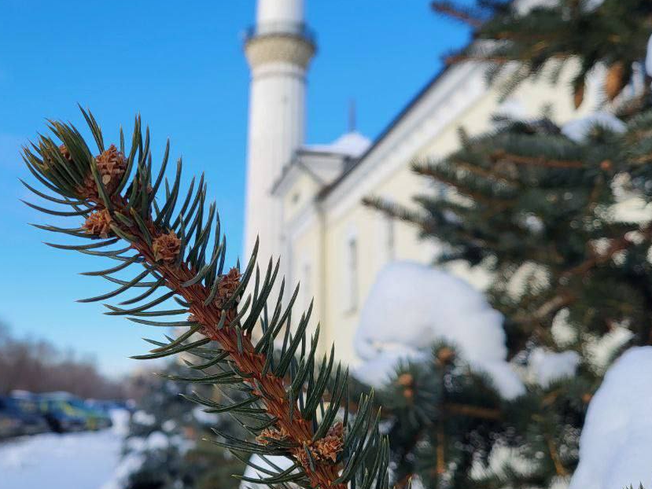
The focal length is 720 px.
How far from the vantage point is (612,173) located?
193 centimetres

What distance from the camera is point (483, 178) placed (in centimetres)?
247

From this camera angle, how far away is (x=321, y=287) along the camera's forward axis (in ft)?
79.3

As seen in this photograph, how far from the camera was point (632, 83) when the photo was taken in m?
2.75

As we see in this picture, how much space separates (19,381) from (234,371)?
229ft

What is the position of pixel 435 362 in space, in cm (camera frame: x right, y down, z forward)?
(26, 28, 174)

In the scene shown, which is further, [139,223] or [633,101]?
[633,101]

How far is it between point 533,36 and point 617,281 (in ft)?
2.75

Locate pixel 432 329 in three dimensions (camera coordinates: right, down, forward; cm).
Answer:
(29, 23, 200)

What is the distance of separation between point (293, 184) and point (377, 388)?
25.8 meters

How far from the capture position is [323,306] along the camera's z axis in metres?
23.7

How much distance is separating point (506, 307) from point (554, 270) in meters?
0.21

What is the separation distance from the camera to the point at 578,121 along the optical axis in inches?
94.5

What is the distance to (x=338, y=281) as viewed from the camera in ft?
76.0

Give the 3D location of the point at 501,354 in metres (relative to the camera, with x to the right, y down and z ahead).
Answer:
(0.47, 0.29, 2.00)

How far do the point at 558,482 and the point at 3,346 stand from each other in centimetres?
7385

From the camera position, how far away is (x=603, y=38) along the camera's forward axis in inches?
93.5

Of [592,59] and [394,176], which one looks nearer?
[592,59]

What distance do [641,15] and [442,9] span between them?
675mm

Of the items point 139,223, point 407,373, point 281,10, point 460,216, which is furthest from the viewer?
point 281,10

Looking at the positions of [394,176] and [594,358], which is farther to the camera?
[394,176]

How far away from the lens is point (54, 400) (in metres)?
36.8

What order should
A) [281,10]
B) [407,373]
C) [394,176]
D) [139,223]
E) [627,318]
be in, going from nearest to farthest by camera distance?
[139,223], [407,373], [627,318], [394,176], [281,10]
